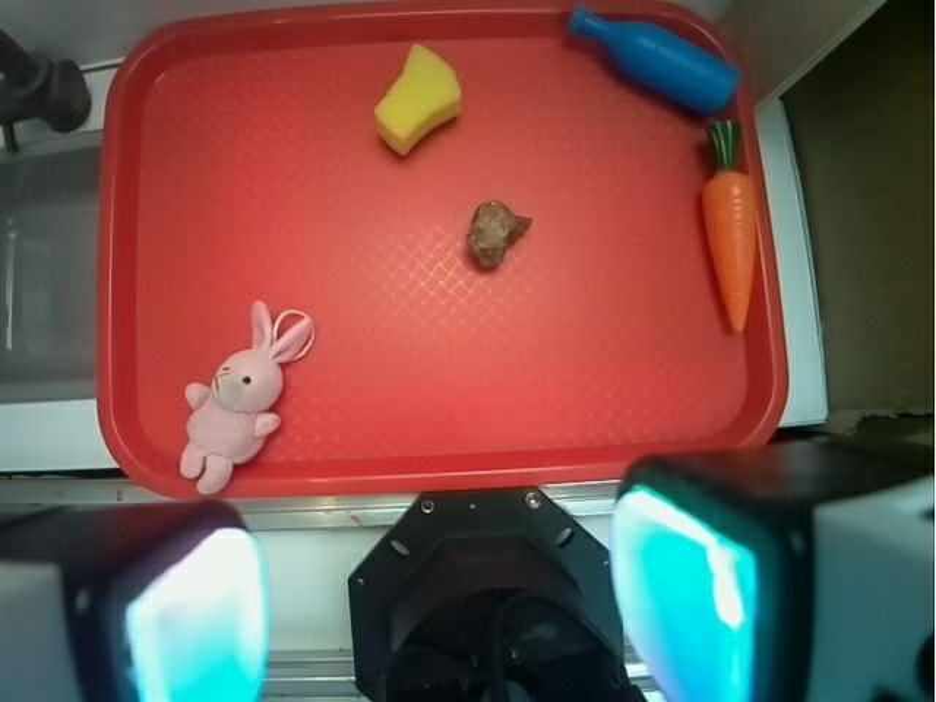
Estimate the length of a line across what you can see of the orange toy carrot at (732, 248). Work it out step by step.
Real span ≈ 13.6 cm
Edges: (721, 122), (740, 329)
Span in pixels = √((740 − 721)² + (329 − 122)²) = 208 px
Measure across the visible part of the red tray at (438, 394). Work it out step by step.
Real span ≈ 43.2 cm
Edges: (98, 261), (770, 228)
Span in pixels = √((770 − 98)² + (261 − 228)²) = 673 px
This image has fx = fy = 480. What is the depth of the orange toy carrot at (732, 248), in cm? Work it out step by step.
Depth = focal length × real span / span in pixels = 480 × 13.6 / 208 = 31.4 cm
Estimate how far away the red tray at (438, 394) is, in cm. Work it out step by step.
Depth = focal length × real span / span in pixels = 480 × 43.2 / 673 = 30.8 cm
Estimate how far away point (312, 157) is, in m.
0.319
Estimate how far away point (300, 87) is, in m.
0.322
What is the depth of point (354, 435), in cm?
30.5
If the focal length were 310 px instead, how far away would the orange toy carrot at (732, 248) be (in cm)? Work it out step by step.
Depth = focal length × real span / span in pixels = 310 × 13.6 / 208 = 20.3 cm
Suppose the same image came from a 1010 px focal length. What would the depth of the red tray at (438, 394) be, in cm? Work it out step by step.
Depth = focal length × real span / span in pixels = 1010 × 43.2 / 673 = 64.8 cm
